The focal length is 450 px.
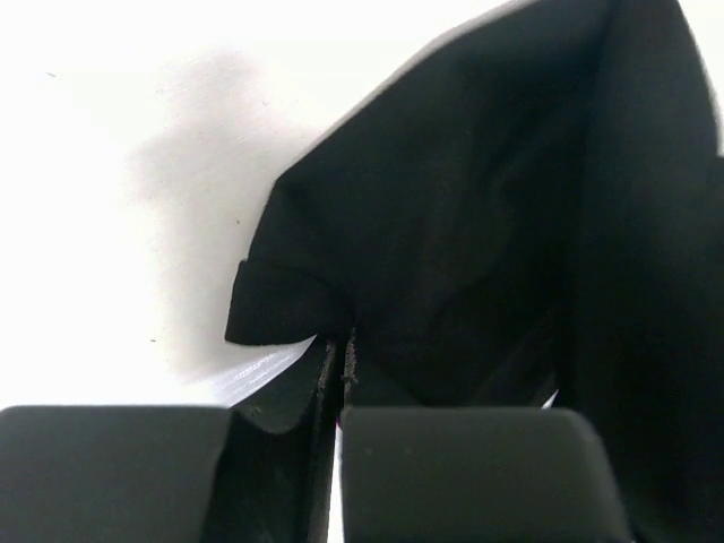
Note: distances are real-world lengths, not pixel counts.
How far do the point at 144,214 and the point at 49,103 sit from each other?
29mm

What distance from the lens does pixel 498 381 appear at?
16.6 cm

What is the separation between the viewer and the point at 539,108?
14.2cm

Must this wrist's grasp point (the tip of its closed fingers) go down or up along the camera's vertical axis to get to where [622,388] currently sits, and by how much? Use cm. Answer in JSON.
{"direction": "down", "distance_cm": 2.1}

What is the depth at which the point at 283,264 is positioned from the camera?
5.14 inches

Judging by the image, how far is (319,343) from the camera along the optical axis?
0.12 meters

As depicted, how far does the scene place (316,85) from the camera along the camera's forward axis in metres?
0.12

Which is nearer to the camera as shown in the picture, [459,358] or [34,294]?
[34,294]

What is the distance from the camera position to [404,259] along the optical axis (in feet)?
0.47

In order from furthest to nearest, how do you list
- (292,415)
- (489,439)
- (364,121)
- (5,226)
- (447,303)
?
(447,303) → (364,121) → (5,226) → (292,415) → (489,439)

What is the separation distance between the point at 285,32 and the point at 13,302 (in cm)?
9.1

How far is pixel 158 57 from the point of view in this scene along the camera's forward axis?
0.319 ft

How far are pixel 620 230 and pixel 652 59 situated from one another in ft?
0.17

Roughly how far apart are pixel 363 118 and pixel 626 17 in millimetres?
85

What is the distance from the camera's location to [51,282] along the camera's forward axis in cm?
10.6

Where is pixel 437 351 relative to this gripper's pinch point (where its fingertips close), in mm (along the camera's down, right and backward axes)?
(10, 32, -5)

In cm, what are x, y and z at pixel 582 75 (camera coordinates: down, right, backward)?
(-6.4, 7.0, -14.0)

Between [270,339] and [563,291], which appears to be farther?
[563,291]

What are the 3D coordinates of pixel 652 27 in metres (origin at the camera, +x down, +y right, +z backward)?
(-0.074, 0.086, -0.131)

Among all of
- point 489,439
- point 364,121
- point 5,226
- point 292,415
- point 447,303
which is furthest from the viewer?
point 447,303

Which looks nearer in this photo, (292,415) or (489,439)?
(489,439)

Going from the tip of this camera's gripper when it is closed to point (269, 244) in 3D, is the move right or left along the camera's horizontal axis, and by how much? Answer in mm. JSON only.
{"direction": "left", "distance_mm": 20}

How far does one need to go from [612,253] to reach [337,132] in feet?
0.32

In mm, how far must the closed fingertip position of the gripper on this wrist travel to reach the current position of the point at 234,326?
36

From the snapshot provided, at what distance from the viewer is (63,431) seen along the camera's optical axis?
0.03m

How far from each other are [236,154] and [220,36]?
0.088 ft

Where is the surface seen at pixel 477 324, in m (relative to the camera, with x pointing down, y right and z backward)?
(0.017, 0.041, -0.157)
